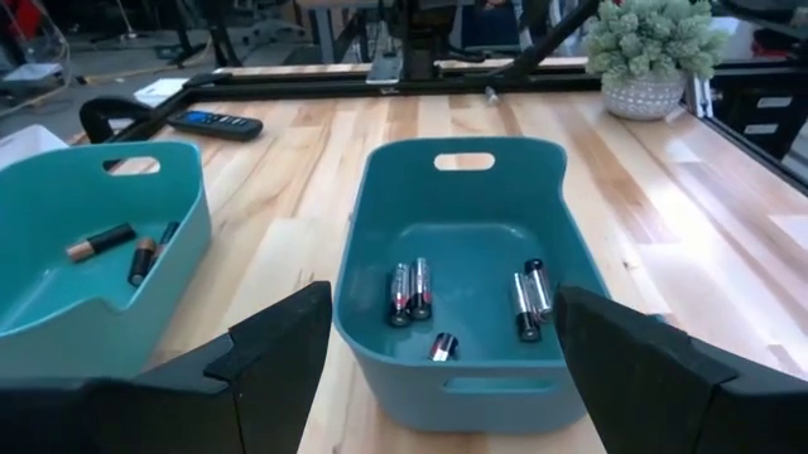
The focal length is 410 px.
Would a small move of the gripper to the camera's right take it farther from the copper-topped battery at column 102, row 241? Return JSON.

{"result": "yes"}

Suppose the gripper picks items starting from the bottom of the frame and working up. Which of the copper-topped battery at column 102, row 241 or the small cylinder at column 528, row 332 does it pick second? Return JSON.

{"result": "the copper-topped battery"}

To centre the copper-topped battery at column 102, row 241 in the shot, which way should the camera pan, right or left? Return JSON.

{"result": "left"}

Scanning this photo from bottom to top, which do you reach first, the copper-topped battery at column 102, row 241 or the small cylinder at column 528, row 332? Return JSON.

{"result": "the small cylinder"}

